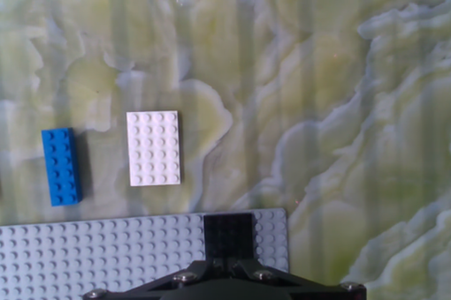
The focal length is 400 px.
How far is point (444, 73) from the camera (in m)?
0.269
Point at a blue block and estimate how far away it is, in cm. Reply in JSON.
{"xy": [59, 149], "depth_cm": 24.6}
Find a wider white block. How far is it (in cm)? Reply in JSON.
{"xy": [154, 149], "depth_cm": 25.8}
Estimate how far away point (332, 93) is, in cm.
26.5
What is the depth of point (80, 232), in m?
0.260
